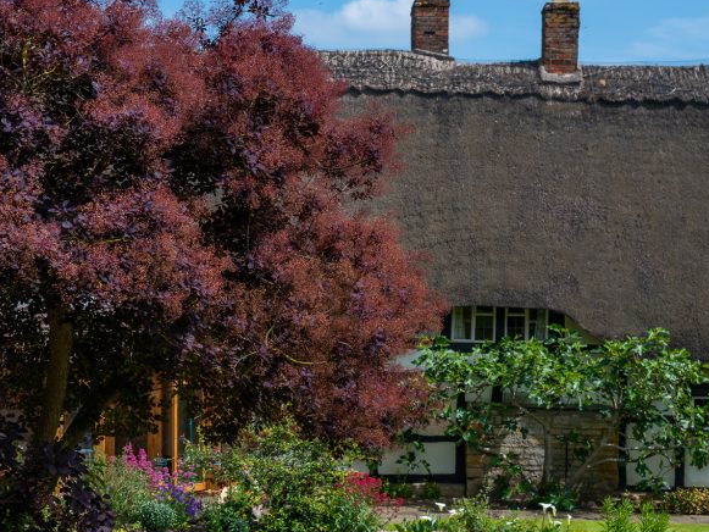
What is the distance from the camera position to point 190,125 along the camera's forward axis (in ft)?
23.9

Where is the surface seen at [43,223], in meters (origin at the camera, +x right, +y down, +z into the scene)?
(-1.54, -0.21, 6.45)

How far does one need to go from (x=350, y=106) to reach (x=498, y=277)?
469cm

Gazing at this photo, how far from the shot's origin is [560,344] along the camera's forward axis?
21.6 metres

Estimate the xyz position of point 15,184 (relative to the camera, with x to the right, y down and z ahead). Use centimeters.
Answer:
(-167, -40, 641)

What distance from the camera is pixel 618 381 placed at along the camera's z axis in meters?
21.0

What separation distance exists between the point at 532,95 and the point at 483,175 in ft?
7.59

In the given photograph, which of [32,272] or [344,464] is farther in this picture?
[344,464]

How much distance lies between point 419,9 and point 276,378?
19868mm

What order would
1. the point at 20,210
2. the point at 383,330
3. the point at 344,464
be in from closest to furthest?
the point at 20,210 < the point at 383,330 < the point at 344,464

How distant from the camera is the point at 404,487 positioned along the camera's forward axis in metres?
21.0

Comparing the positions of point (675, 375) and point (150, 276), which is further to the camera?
point (675, 375)

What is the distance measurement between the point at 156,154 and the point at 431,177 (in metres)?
16.5

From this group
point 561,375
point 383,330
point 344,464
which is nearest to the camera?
point 383,330

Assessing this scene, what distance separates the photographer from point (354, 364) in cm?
775

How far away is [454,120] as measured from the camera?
24.2 metres

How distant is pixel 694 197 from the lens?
76.9 feet

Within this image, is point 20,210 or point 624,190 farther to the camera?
point 624,190

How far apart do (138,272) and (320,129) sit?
66.5 inches

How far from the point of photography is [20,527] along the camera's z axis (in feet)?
24.0

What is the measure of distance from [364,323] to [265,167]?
108cm

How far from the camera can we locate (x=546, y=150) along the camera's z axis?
23850mm

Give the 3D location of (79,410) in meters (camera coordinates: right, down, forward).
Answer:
(-1.71, 0.90, 8.12)
